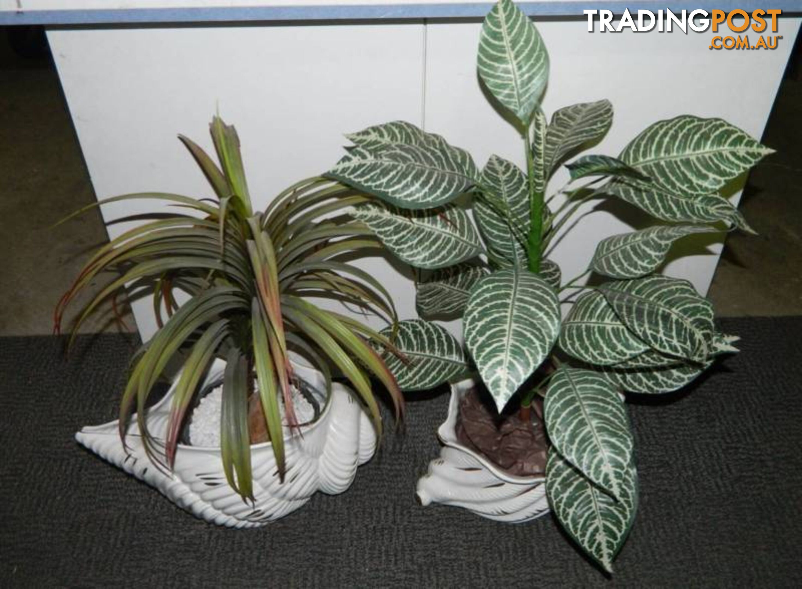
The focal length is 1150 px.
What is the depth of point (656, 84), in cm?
131.2
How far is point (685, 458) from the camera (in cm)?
146.9
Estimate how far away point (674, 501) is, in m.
1.419
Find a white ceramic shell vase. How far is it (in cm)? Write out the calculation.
Location: (273, 497)
Edges: (80, 442), (374, 449)
Span in the image = √((374 − 80)² + (449 − 442)²) = 294 px
Physical span ≈ 33.0 cm
Distance from the camera = focal length × physical span ÷ span in the image = 1150 × 33.0 ÷ 294 = 129.1 cm
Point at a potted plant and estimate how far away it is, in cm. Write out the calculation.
Location: (245, 344)
Edges: (228, 126), (248, 524)
Span in the image = √((248 − 228)² + (524 − 126)²) = 399 px
Physical span ≈ 42.7 cm
Distance from the camera = focal length × physical span ÷ span in the image = 1150 × 42.7 ÷ 399 = 123.1 cm
